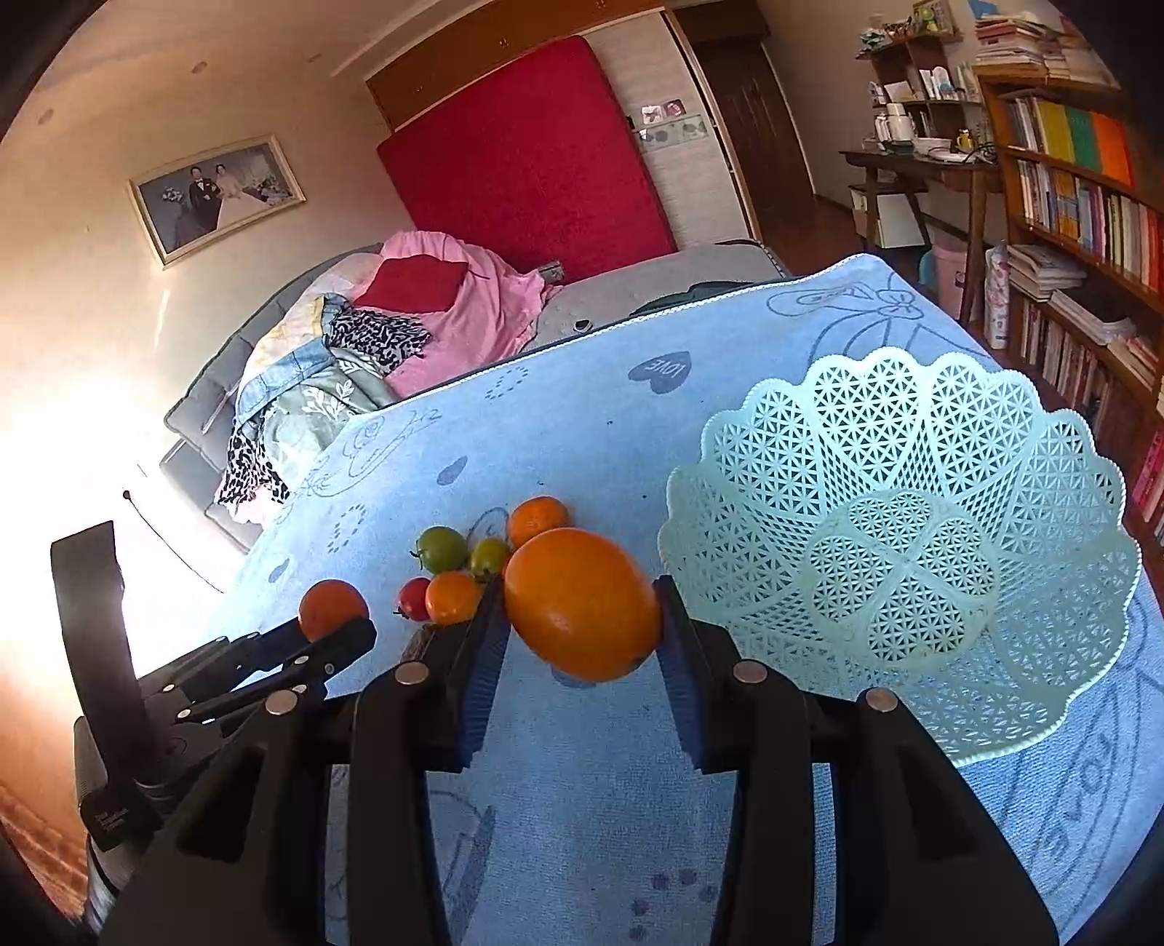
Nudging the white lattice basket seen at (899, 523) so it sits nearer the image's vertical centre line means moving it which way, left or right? Left.
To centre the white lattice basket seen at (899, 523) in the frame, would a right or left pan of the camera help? Right.
